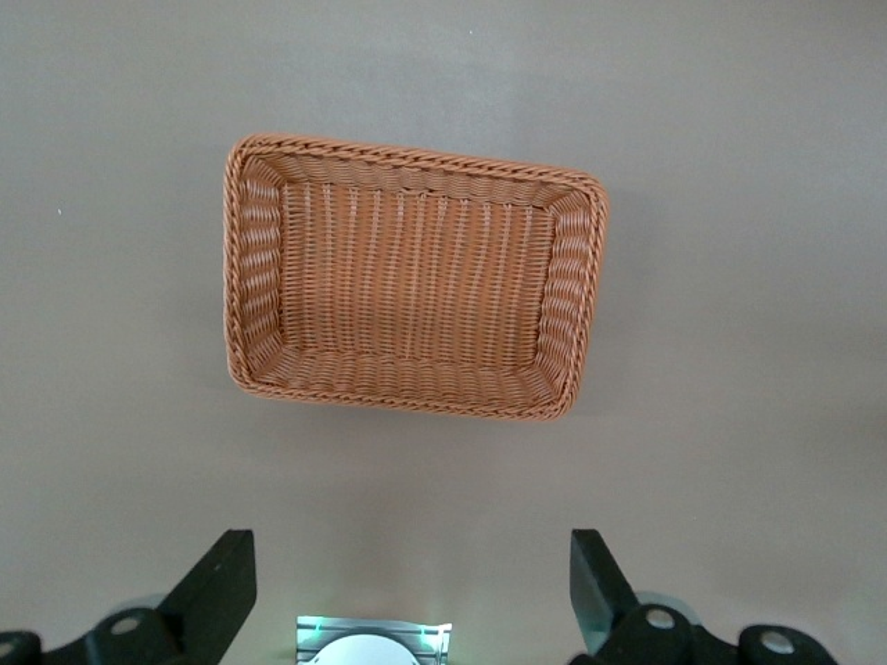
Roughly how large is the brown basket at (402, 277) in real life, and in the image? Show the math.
Real size ~ 34.2 cm
Edge pixels: (227, 260), (594, 297)
Apparent size = sqrt((594 - 227)**2 + (297 - 260)**2) = 369 px
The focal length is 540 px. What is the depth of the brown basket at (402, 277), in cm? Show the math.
Distance = focal length * real size / apparent size = 540 * 34.2 / 369 = 50.0 cm
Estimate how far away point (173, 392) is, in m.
0.582
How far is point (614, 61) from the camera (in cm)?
51.3
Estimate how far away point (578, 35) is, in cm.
50.6
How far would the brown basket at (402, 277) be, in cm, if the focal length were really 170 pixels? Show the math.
Distance = focal length * real size / apparent size = 170 * 34.2 / 369 = 15.8 cm
